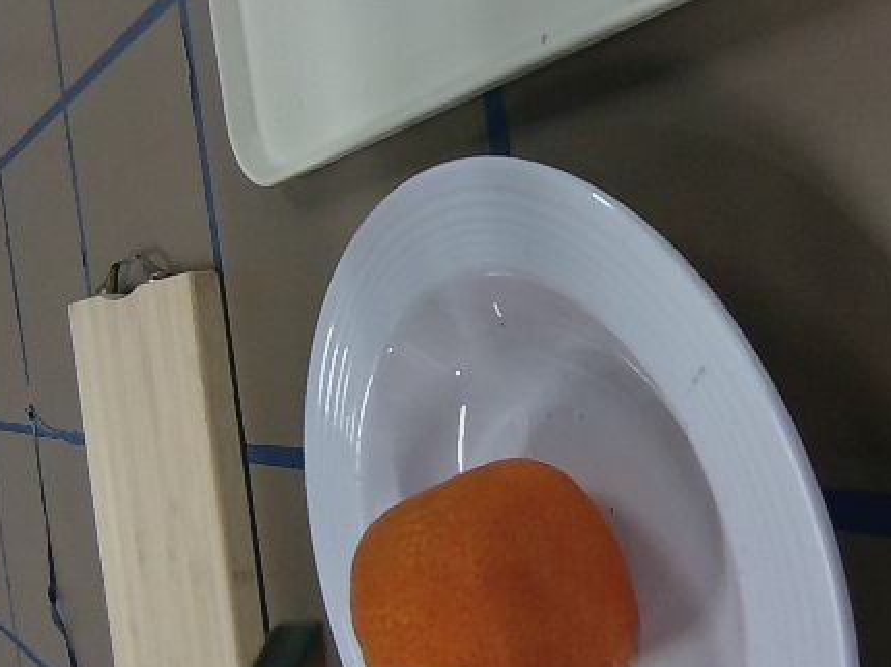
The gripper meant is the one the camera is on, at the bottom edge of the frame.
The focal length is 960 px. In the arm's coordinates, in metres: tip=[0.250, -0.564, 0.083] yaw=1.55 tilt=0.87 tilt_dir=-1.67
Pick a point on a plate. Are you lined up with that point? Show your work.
Plate: at (786, 500)
Going straight down, the gripper lands at: (783, 572)
Offset right in the picture ~ 0.003 m
Offset up in the picture ~ 0.015 m
Picture right, in the arm's axes = (cos(yaw), sin(yaw)) = (cos(1.55), sin(1.55)) = (0.021, 1.000)
Picture up, in the arm's axes = (-sin(yaw), cos(yaw)) = (-1.000, 0.021)
Move = offset right * picture right + offset up * picture up = 0.003 * (0.021, 1.000) + 0.015 * (-1.000, 0.021) = (-0.015, 0.003) m
Goal = tip + move = (0.250, -0.564) + (-0.015, 0.003) = (0.235, -0.561) m
Length of the move = sqrt((-0.015)**2 + 0.003**2) = 0.015 m
Lined up (within 0.02 m)? 0.015 < 0.02, so yes
